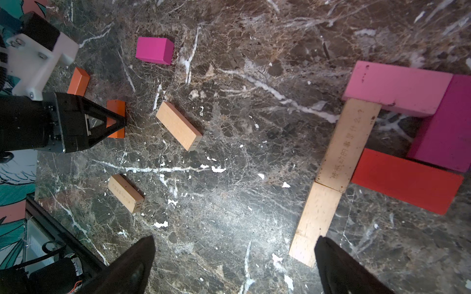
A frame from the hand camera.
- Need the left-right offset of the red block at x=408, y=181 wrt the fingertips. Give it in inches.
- Best guess: 5 inches to the right.
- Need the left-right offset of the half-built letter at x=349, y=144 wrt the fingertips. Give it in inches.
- Best guess: 4 inches to the right.
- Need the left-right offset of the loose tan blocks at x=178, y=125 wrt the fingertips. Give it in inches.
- Best guess: 3 inches to the left.
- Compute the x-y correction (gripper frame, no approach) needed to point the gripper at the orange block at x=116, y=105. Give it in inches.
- The gripper should go 8 inches to the left and 1 inch up.
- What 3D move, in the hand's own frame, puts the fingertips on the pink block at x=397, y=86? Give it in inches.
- Measured from the fingertips in the tool frame, the pink block at x=397, y=86 lies 5 inches to the right, 3 inches up and 3 inches forward.
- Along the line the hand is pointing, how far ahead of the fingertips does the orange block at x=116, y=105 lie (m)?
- Around 0.22 metres to go.
